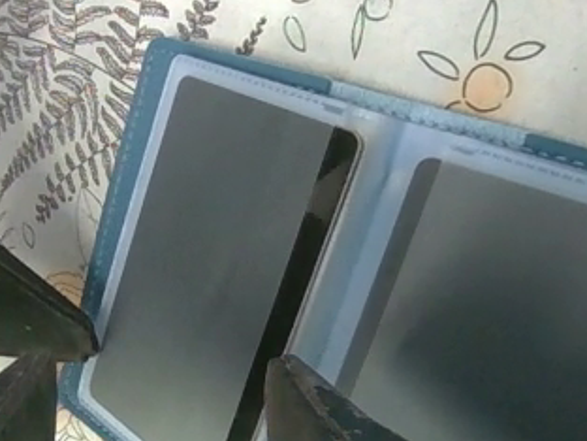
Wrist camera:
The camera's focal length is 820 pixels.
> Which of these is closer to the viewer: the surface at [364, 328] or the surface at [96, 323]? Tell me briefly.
Looks like the surface at [364, 328].
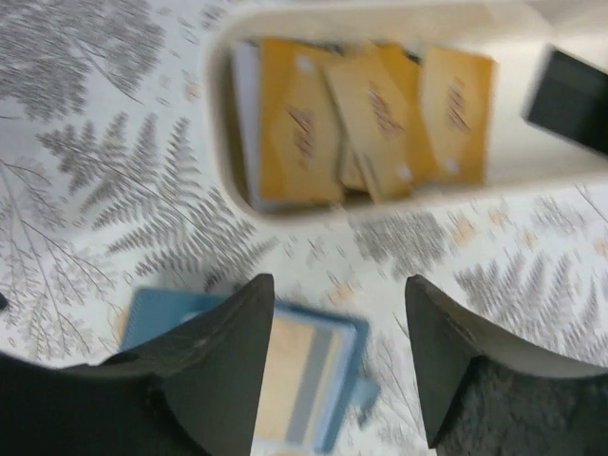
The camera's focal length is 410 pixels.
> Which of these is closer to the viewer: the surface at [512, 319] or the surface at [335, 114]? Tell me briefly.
Looks like the surface at [335, 114].
